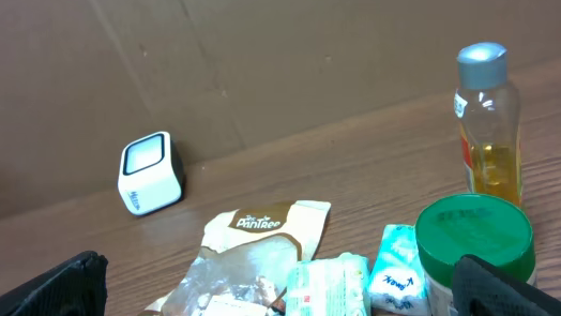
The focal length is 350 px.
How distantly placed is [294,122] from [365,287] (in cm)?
39.7

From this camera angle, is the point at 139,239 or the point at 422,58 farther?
the point at 422,58

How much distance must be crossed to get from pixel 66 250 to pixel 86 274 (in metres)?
0.561

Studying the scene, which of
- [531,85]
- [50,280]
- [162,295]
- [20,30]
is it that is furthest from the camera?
[20,30]

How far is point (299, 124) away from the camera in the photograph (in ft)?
2.077

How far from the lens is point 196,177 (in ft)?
2.048

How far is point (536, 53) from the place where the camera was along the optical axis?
0.539 metres

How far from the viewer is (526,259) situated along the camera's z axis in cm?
18.8

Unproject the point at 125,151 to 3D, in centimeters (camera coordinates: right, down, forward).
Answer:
(-26.7, -1.2, 60.5)

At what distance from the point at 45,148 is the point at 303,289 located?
0.664 metres

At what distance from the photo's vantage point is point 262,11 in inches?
21.45

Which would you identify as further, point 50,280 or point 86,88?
point 86,88

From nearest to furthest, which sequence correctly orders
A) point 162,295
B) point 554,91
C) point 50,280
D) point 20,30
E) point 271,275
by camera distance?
point 50,280 < point 271,275 < point 162,295 < point 554,91 < point 20,30

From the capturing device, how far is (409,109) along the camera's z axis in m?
0.562

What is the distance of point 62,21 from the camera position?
580 mm

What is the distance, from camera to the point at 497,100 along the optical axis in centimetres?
24.3

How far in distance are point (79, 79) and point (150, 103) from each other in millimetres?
133

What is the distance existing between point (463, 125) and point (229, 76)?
42.6 centimetres

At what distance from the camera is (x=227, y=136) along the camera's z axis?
657 mm

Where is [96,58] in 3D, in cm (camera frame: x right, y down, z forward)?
(-32.2, -17.5, 60.6)

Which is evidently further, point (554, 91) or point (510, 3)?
point (510, 3)

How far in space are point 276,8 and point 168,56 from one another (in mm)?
203

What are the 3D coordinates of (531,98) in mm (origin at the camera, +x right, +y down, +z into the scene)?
(347, -83, 466)
